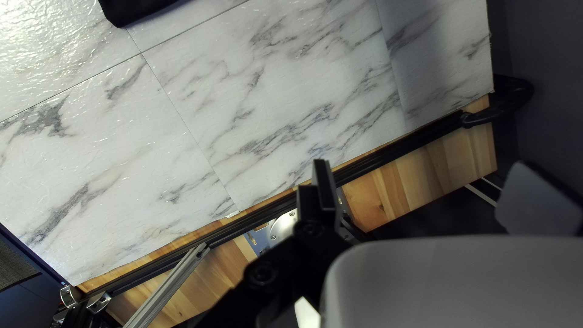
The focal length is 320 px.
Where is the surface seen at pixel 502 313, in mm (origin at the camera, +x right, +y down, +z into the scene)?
(43, 29, 62)

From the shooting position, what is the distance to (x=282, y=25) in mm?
419

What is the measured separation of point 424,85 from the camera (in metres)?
0.494

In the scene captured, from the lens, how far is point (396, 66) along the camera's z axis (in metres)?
0.472

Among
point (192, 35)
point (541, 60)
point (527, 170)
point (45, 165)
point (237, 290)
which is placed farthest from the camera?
point (541, 60)

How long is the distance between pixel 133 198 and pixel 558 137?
0.695m

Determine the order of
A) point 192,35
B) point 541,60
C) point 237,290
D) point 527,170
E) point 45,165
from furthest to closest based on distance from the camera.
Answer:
point 541,60
point 45,165
point 192,35
point 527,170
point 237,290

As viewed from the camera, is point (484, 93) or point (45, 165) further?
point (484, 93)

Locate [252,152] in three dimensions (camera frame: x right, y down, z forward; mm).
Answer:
(-46, -21, 491)

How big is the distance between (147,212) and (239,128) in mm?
200

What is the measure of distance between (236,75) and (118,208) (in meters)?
0.273

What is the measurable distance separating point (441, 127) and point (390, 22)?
195 mm

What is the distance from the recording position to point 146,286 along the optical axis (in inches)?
22.52

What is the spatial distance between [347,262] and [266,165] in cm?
43.2

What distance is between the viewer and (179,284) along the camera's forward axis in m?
0.495

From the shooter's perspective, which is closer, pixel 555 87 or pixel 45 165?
pixel 45 165

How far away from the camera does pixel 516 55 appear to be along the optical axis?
0.523 meters

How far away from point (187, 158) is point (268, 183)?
5.20 inches

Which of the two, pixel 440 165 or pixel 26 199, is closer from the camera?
pixel 26 199

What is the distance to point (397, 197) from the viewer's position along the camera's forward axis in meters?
0.591

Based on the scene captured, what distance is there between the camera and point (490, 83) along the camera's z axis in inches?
20.25

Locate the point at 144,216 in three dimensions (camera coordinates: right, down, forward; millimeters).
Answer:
(-218, 81, 505)

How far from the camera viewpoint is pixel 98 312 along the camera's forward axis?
1.779 feet
